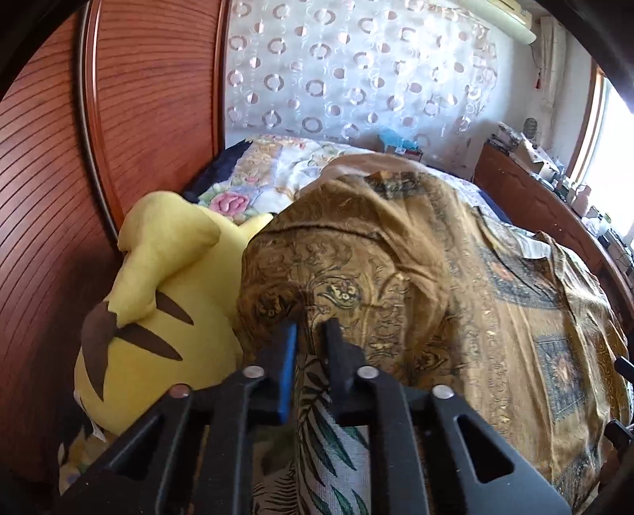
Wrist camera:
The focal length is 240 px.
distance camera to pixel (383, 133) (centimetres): 161.8
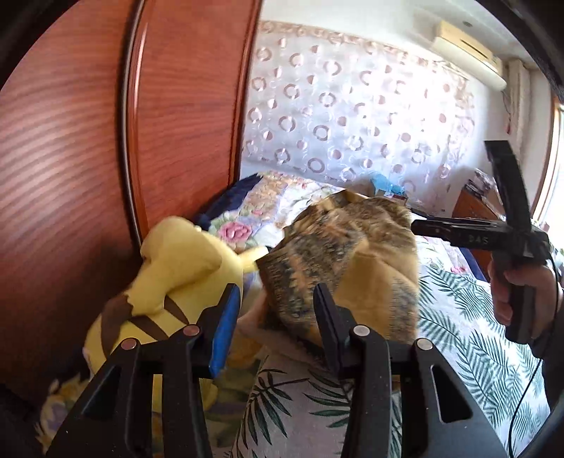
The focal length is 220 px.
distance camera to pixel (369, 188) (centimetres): 177.3
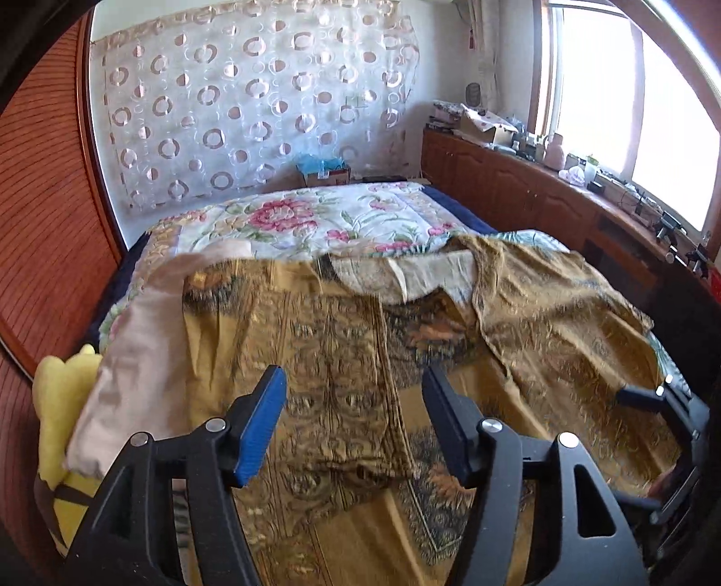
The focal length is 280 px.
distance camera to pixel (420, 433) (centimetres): 17.8
